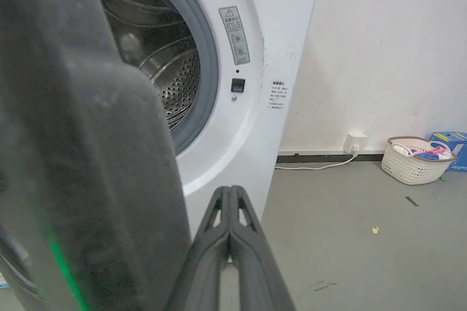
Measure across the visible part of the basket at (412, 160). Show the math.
Actual size ≈ 29.3 cm
Opposite edges: (384, 154), (447, 168)
Size in the image = √((447 − 384)² + (168 − 154)²) = 65 px
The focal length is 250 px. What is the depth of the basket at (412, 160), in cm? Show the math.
Depth = focal length × actual size / size in the image = 250 × 29.3 / 65 = 112.7 cm
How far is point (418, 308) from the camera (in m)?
0.651
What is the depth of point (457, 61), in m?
1.093
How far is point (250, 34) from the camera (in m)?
0.380
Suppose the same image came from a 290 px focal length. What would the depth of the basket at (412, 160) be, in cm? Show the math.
Depth = focal length × actual size / size in the image = 290 × 29.3 / 65 = 130.7 cm
